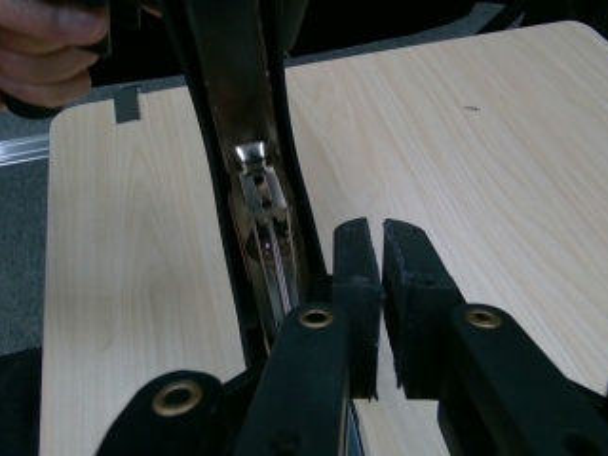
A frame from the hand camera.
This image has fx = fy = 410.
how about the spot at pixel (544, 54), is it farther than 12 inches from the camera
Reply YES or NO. YES
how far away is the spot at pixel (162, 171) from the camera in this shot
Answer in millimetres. 353 millimetres
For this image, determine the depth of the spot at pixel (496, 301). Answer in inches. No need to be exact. 11 inches
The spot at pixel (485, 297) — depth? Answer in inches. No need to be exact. 11 inches
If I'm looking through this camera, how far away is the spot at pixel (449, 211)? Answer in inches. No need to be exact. 13 inches
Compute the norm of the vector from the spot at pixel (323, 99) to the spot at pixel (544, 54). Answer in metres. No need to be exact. 0.26 metres
